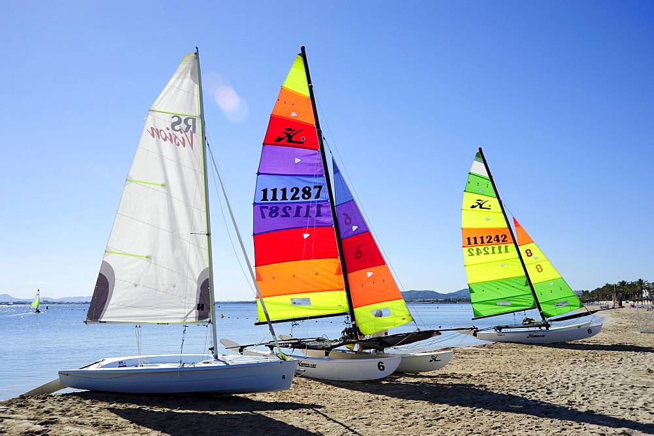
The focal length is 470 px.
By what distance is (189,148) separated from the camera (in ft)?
37.6

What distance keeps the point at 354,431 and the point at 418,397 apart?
132 inches

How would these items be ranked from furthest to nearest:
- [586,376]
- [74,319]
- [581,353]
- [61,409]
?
[74,319], [581,353], [586,376], [61,409]

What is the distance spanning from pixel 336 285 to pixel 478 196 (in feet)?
33.8

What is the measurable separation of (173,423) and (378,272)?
23.1ft

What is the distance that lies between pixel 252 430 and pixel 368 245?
6.91 m

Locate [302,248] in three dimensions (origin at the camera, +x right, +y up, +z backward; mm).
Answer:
(-753, -934, -14531)

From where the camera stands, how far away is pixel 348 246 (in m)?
14.2

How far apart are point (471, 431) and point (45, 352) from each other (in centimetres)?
2635

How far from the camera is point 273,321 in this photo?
14336 millimetres

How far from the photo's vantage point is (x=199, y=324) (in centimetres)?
1096

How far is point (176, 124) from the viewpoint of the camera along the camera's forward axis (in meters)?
11.5

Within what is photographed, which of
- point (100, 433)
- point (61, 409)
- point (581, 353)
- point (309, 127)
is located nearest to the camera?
point (100, 433)

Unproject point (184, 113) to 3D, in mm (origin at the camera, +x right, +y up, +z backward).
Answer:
(-3479, 2540, -11523)

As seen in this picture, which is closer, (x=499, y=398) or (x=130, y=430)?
(x=130, y=430)

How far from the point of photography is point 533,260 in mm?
22125

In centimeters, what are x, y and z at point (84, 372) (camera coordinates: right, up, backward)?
(-555, -353, -1080)

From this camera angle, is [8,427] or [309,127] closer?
[8,427]

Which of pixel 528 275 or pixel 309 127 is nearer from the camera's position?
pixel 309 127

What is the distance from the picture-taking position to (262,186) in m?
14.9

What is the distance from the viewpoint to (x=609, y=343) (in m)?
21.1

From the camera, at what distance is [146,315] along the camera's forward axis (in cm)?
1091

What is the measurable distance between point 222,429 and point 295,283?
6372mm
